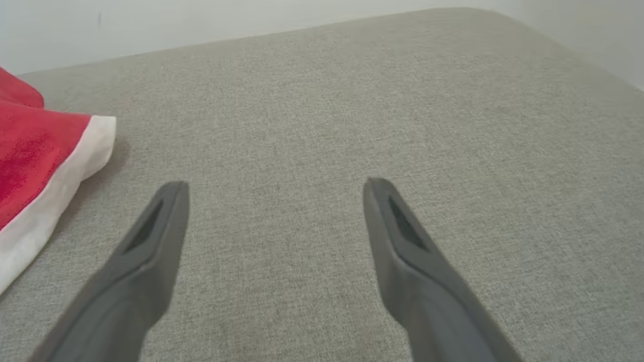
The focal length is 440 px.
Prompt: Say the depth of pixel (255, 258). Report lengths in cm.
Response: 21.0

Prompt: Say the depth of pixel (522, 90). Report lengths in cm.
Response: 32.5

Prompt: Say the depth of pixel (208, 201). Report lengths in cm.
Response: 23.9

Prompt: Say the depth of pixel (246, 85). Report lengths in cm.
Response: 34.1

Prompt: Say the depth of pixel (582, 186). Report lengths in cm.
Response: 24.3

Prompt: Say the depth of pixel (198, 251). Report lengths in cm.
Response: 21.3

Prompt: What's the camera's distance to pixel (623, 132)? Report lengths in cm.
Response: 28.4

Prompt: Could you tell me how far apart pixel (623, 132) and pixel (198, 251) really are? Report lengths in cm.
Response: 27.0

